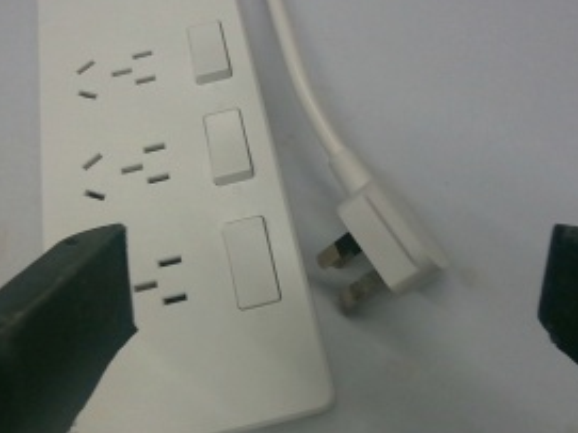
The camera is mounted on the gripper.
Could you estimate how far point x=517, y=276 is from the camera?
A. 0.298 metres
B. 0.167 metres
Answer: B. 0.167 metres
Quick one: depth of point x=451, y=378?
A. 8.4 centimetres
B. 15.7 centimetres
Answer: B. 15.7 centimetres
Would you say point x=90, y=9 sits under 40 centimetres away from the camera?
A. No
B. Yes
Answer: B. Yes
